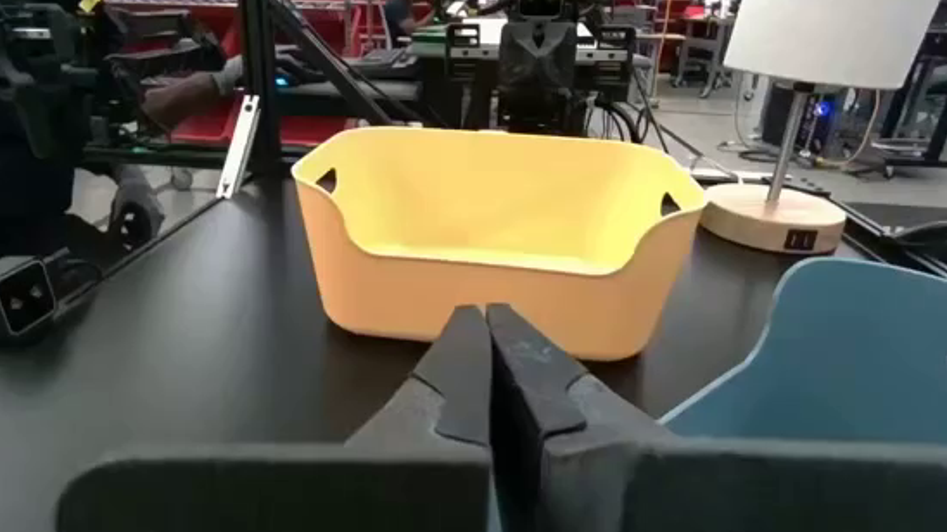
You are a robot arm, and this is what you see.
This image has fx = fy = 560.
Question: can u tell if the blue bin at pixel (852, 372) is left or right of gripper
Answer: Confirmed: right.

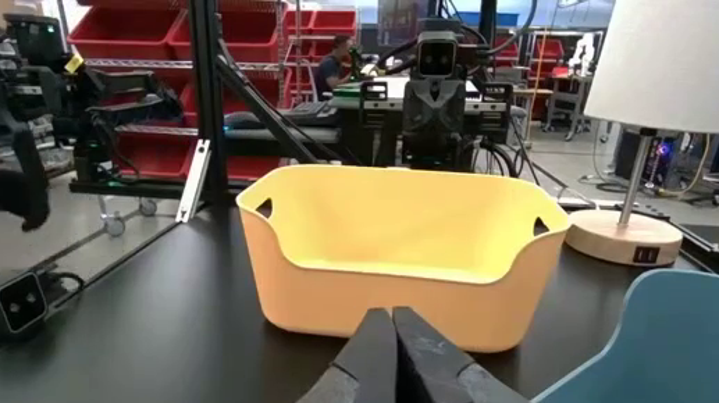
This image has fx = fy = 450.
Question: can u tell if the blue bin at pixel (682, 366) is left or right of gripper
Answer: Confirmed: right.

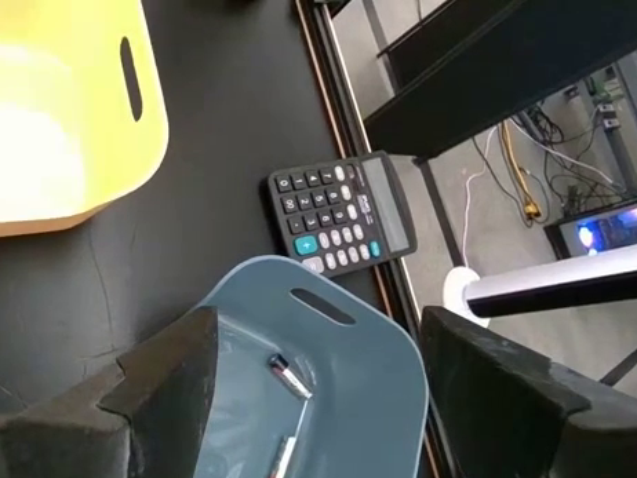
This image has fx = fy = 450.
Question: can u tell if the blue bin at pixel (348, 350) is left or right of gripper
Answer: Confirmed: right.

